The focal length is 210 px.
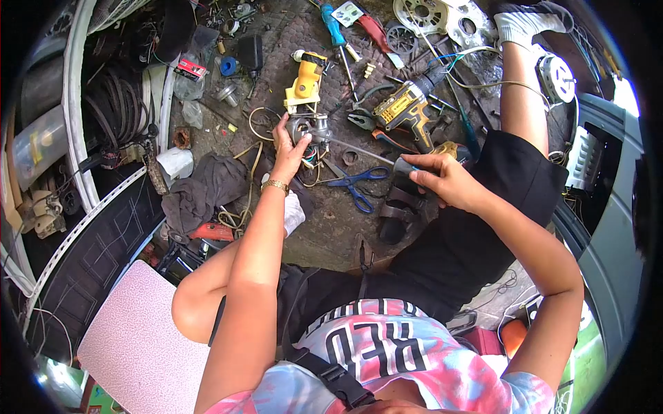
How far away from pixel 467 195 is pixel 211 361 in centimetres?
38.1

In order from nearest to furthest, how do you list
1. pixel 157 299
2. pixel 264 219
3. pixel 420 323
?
pixel 420 323 → pixel 264 219 → pixel 157 299

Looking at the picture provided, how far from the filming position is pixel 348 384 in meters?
0.16

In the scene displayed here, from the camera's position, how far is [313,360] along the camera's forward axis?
0.20 m

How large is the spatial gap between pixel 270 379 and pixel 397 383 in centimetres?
13.2

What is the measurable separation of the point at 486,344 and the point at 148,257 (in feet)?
8.42

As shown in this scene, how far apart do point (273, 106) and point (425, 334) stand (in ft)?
1.83

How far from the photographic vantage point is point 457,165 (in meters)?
0.25

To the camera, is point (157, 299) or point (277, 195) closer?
point (277, 195)

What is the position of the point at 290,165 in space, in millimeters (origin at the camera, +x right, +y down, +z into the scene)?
(-66, -86, 423)

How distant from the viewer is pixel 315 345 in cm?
22.6

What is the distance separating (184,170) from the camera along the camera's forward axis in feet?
1.99

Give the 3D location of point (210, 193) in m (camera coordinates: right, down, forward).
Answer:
(-0.360, -0.045, 0.608)

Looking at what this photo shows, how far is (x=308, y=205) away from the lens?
0.60 m

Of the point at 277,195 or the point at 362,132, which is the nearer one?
the point at 277,195

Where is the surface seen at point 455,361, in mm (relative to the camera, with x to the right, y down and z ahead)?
(125, 147, 134)

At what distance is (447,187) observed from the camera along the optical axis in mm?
255

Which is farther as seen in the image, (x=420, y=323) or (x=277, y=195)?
(x=277, y=195)

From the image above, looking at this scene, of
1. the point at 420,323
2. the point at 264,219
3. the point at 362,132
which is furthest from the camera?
the point at 362,132

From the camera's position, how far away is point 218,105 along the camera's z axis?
1.686 feet

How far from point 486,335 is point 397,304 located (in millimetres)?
1150

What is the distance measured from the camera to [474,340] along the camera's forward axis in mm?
798

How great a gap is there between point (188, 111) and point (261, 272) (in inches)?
21.97
